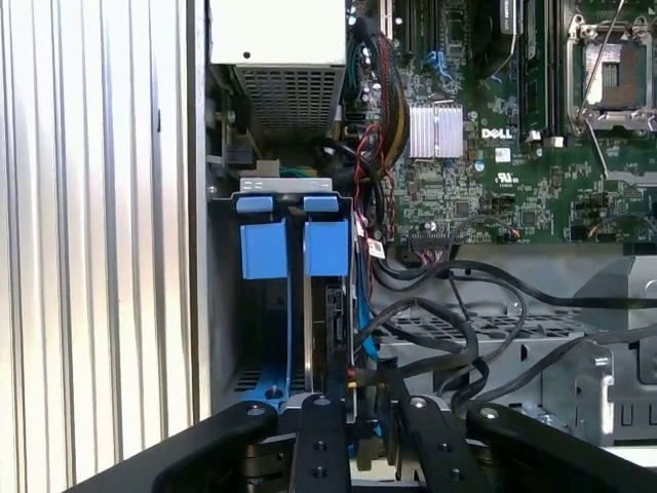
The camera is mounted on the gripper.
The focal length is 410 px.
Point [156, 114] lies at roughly 34.1 centimeters from the camera.
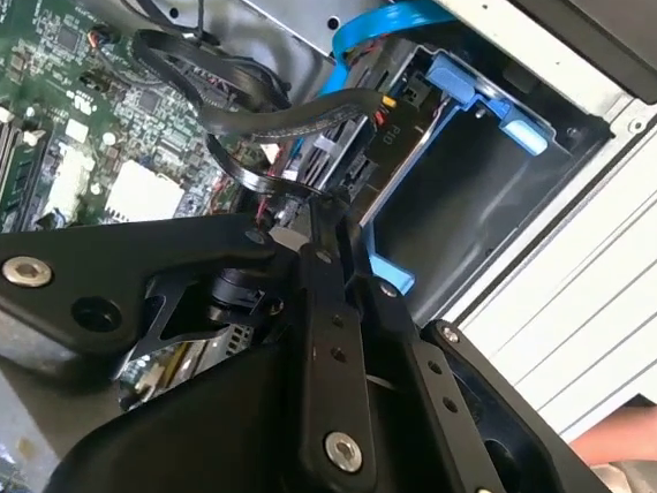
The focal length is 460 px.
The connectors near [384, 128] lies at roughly 16.6 centimeters from the camera.
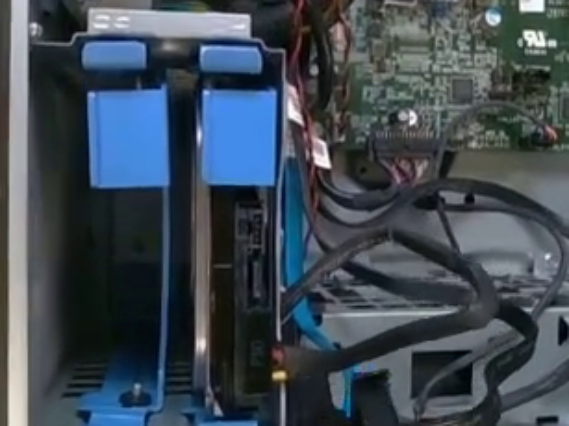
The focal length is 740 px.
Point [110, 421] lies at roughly 20.5 centimeters from the camera.
